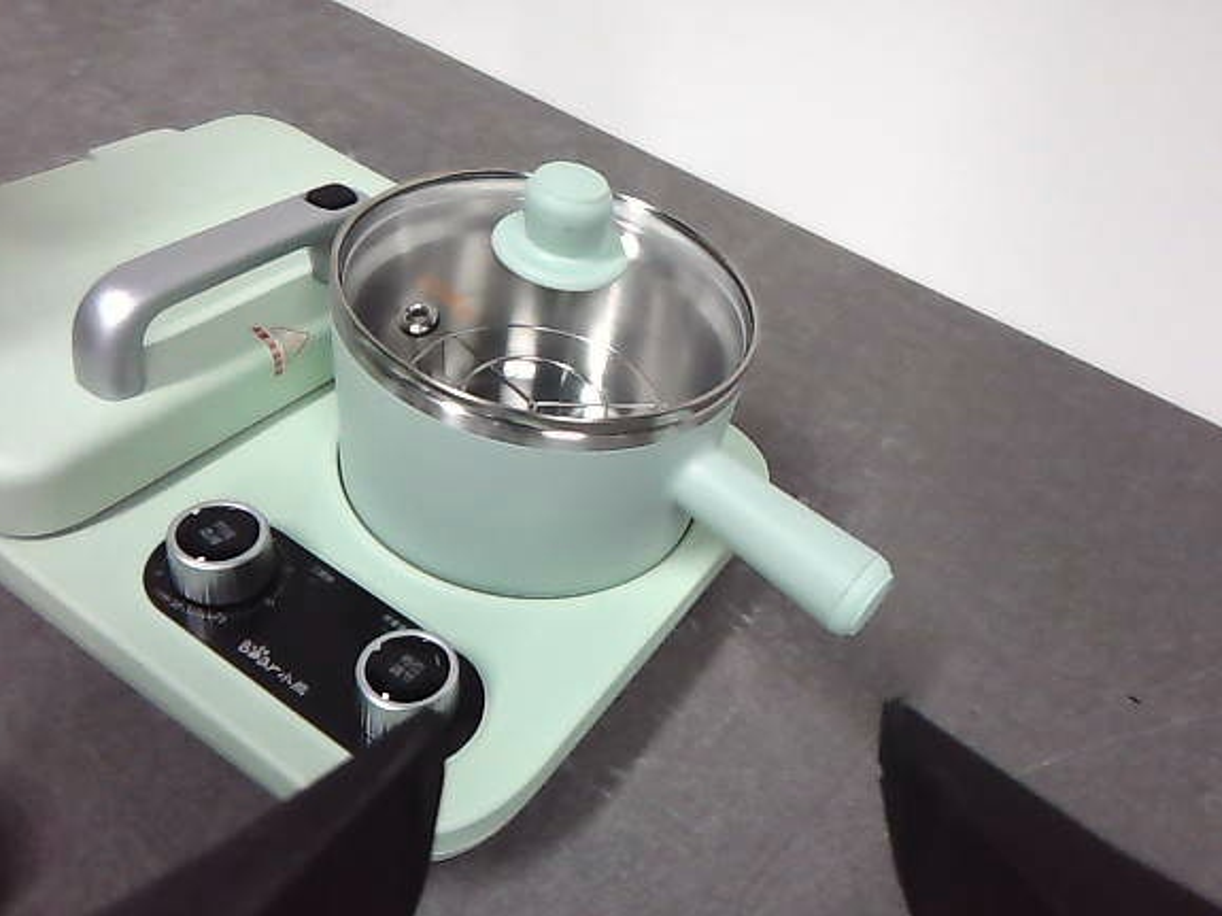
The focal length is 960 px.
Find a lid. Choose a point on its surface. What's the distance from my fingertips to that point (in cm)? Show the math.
Where the fingertips would meet: pixel (668, 737), depth ≈ 12.3 cm
Lid: pixel (538, 309), depth ≈ 36.7 cm
Ahead = object depth - fingertip depth = 36.7 - 12.3 = 24.4 cm
Right of the fingertips ≈ -4.8 cm
Down from the fingertips ≈ -10.5 cm
Straight-line distance = √(ahead² + right² + down²) = √(24.4² + (-4.8)² + (-10.5)²) = 27.0 cm
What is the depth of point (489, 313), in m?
0.378
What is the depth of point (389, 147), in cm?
70.1
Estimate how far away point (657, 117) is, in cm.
77.8
